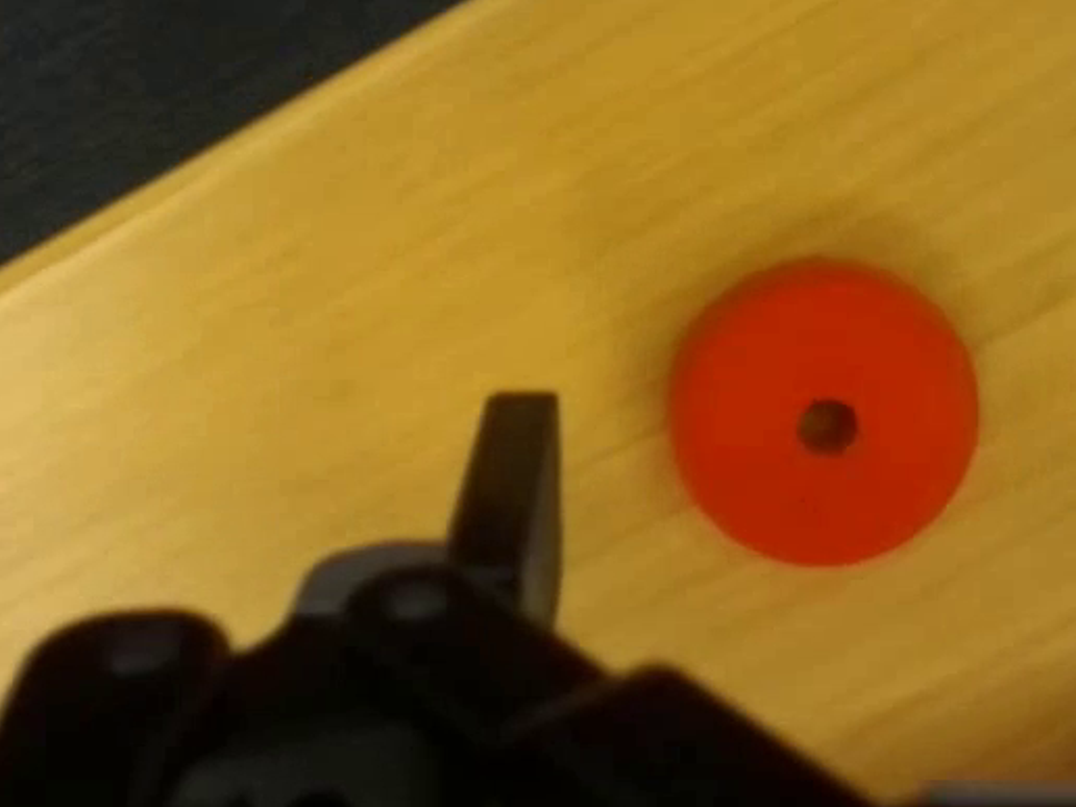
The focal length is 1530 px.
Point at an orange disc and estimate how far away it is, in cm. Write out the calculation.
Pixel: (822, 378)
Endpoints: (670, 412), (976, 412)
Size in the image = 976 - 670 = 306 px
True size ≈ 3.6 cm
Depth = focal length · true size / size in the image = 1530 · 3.6 / 306 = 18.0 cm
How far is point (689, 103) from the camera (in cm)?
18.2
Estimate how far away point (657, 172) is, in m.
0.184
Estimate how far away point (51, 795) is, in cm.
9.3
